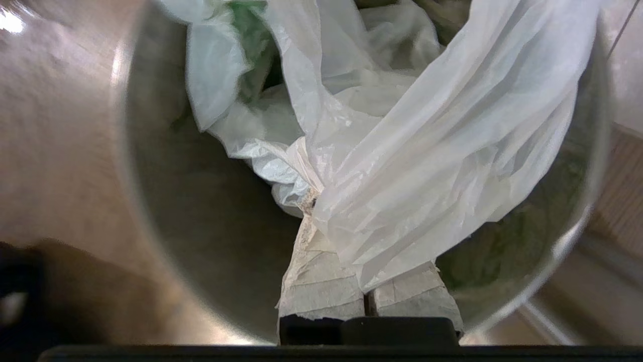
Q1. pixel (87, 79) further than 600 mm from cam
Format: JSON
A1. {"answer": false}

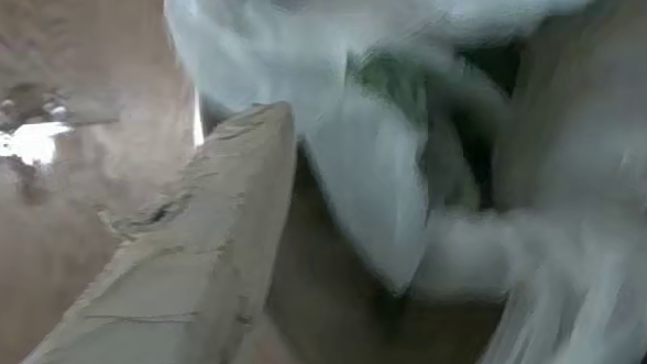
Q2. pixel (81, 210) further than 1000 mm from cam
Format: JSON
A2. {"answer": false}

